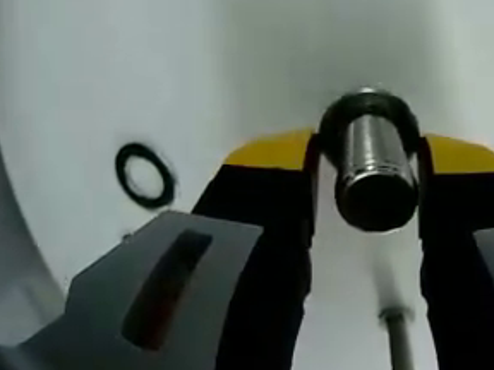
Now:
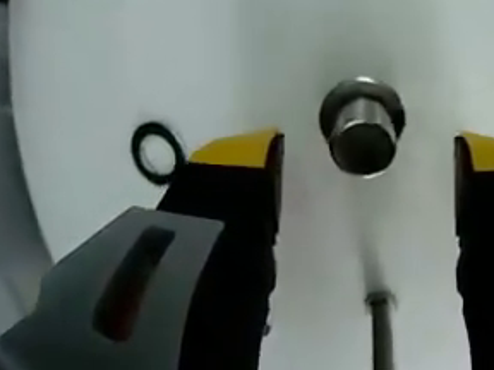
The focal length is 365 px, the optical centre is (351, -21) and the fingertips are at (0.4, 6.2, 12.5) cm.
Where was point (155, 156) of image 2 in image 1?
[140, 178]
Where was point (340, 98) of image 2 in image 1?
[344, 115]
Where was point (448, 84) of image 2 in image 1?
[445, 77]
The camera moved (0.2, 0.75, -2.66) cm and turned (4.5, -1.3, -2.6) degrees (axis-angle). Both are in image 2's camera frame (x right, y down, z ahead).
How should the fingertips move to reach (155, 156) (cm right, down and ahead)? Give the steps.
Same point in image 1: (140, 178)
Lens distortion: too large to triangulate
Depth by eye ≈ 15.5 cm
Right of the camera ≈ -10.3 cm
Down from the camera ≈ 9.3 cm
Offset = (right, down, depth) - fingertips = (-10.3, 9.3, 15.5) - (0.4, 6.2, 12.5) = (-10.7, 3.1, 3.0) cm
Between the fingers? no
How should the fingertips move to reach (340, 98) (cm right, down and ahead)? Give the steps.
Same point in image 1: (344, 115)
Lens distortion: small
Without the rotation = (344, 115) rotated by (-4.5, 1.3, 2.6) degrees = (345, 148)
Parallax in y = 148 - 98 = 50 px
Pixels from centre = 148 - (-21) = 169 px
Depth = (focal length × move down - pixels from centre × move ahead) / parallax = (365 × 0.75 - 169 × (-2.66)) / 50 = (273.75 - (-449.54)) / 50 = 723.29 / 50 = 14.5 cm
Right of the camera ≈ -0.4 cm
Down from the camera ≈ 4.9 cm
Offset = (right, down, depth) - fingertips = (-0.4, 4.9, 14.5) - (0.4, 6.2, 12.5) = (-0.8, -1.3, 2.0) cm
Between the fingers? no
